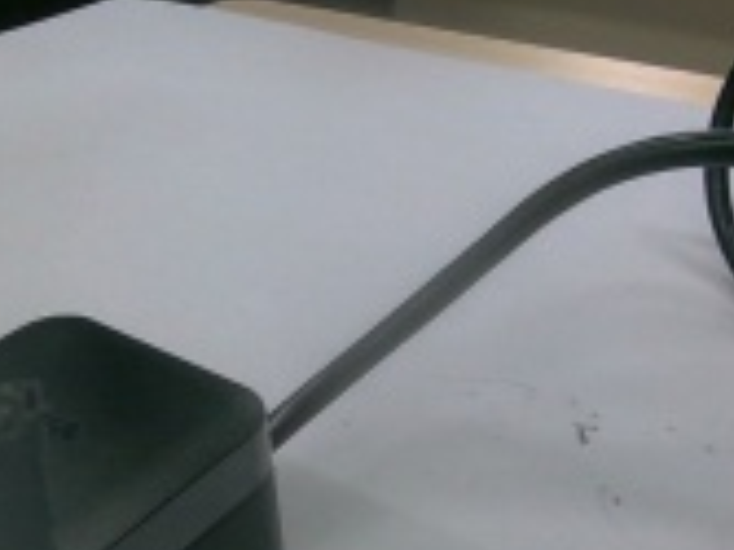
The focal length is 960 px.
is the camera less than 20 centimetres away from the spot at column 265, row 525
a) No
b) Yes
b
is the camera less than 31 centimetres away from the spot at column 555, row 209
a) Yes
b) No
a
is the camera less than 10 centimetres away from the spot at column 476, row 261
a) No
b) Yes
a
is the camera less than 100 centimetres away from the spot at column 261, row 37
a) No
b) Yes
b
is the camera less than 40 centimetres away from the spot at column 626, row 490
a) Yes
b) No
a
